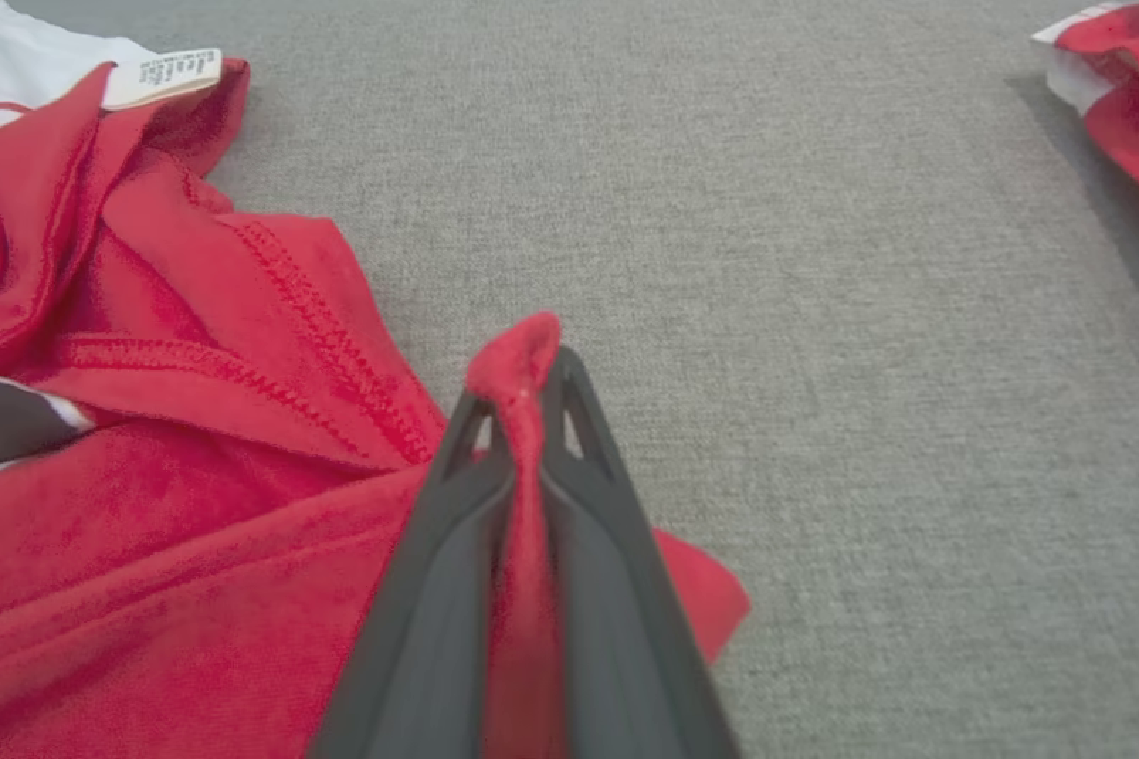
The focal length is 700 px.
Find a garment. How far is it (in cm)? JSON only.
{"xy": [24, 423], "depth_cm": 12.5}
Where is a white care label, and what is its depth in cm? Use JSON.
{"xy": [176, 73], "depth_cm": 19.2}
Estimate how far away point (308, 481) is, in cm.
12.6
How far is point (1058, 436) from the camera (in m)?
0.14
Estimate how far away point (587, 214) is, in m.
0.18
